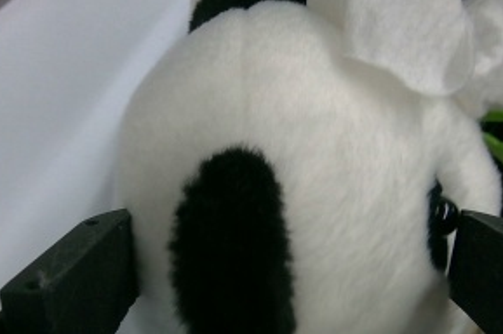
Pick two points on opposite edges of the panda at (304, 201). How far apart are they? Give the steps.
Physical span: about 10.1 cm
Endpoints: (119, 201), (500, 201)
Span in pixels = 500 - 119 = 381 px
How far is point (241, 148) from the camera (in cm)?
8.2
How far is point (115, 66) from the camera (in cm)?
23.2
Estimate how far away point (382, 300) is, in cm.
10.6
